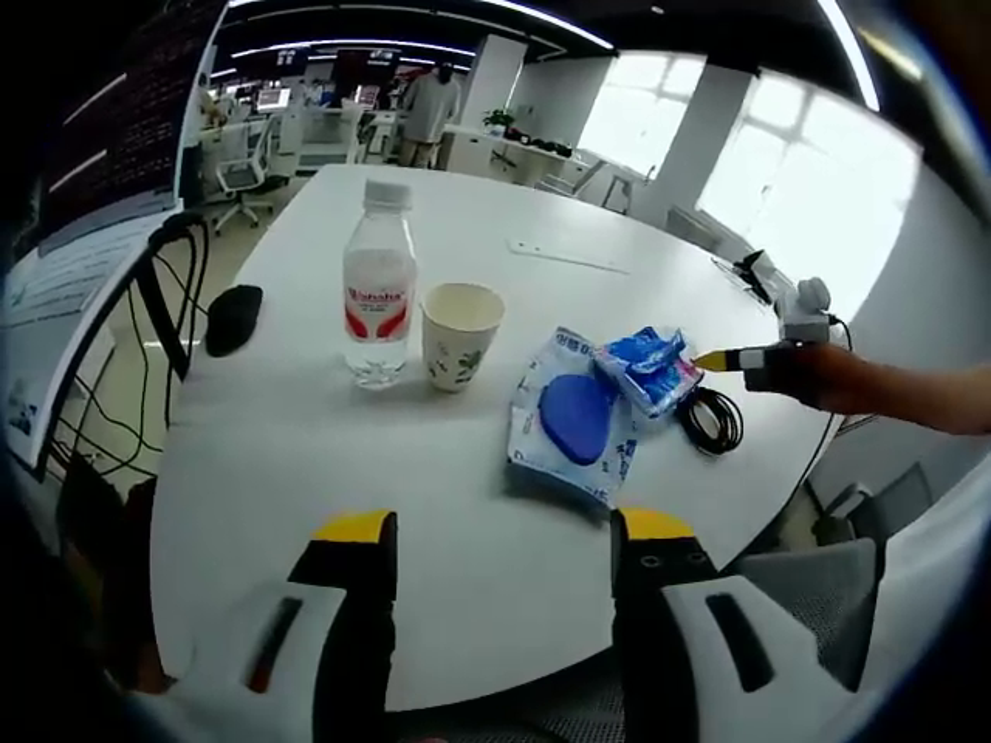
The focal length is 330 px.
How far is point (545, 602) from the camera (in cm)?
19.0
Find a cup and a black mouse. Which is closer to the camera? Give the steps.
Cup: at (462, 313), depth ≈ 29.2 cm
Black mouse: at (233, 316), depth ≈ 24.6 cm
Compare the depths: 24.6 < 29.2
Closer to the camera: black mouse
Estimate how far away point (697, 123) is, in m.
2.13
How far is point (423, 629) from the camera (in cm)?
15.7
